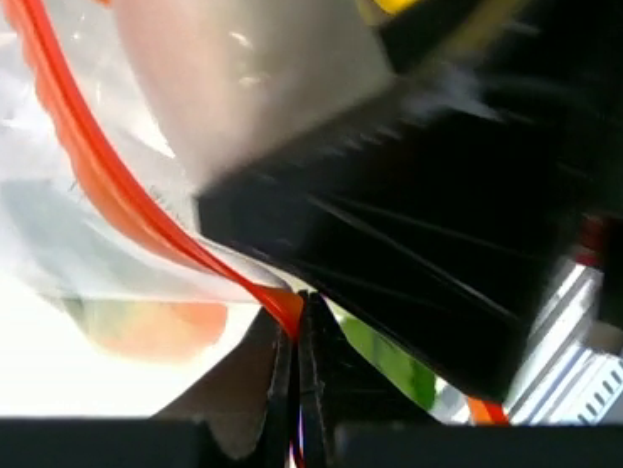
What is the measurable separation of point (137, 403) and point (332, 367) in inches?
11.60

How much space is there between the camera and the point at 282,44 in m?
0.13

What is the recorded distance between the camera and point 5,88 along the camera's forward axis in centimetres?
29.6

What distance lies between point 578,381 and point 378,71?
45.0cm

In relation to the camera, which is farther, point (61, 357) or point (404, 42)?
point (61, 357)

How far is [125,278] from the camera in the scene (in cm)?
33.7

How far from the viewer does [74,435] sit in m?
0.03

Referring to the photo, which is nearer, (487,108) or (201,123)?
(487,108)

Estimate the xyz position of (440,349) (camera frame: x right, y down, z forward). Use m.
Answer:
(0.024, 0.022, 0.125)

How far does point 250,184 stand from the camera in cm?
13.5

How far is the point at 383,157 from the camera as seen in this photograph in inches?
4.45

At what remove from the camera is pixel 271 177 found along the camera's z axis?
0.13m

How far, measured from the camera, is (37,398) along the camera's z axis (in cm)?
34.3

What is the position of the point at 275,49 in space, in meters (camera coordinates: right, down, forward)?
(-0.007, -0.037, 0.131)

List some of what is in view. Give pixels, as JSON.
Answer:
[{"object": "zipper", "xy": [79, 137]}]

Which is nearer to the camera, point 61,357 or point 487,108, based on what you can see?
point 487,108

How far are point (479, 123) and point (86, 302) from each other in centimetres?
27.8

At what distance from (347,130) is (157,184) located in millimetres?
239
